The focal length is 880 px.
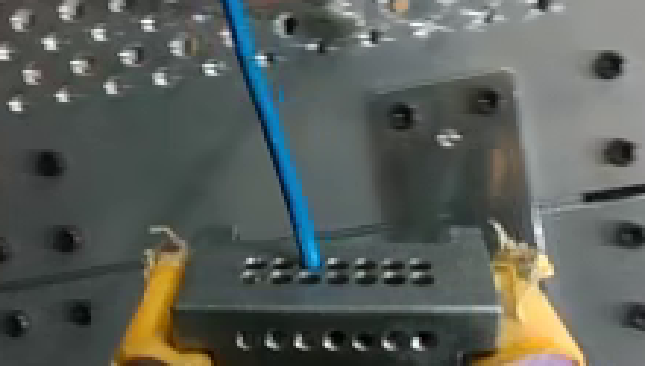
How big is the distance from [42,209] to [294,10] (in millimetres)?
128

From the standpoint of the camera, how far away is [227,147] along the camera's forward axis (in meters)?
0.348

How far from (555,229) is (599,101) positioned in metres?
0.051

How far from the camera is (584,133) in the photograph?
1.091 feet

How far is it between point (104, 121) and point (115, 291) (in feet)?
0.223

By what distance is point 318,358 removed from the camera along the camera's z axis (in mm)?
113

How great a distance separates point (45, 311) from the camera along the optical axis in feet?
1.177

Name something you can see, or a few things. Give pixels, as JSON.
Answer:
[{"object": "blue cable", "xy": [250, 57]}, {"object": "connector", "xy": [335, 297]}]

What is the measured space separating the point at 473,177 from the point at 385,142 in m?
0.037

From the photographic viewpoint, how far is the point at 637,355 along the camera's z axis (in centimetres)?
33.7

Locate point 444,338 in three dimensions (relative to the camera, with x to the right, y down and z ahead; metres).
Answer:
(0.016, 0.020, 0.111)

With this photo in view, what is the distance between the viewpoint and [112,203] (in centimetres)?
35.3

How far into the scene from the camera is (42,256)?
1.172ft

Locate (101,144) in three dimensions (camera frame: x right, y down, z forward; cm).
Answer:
(-8.8, -1.5, 35.5)

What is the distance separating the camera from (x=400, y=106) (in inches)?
13.50
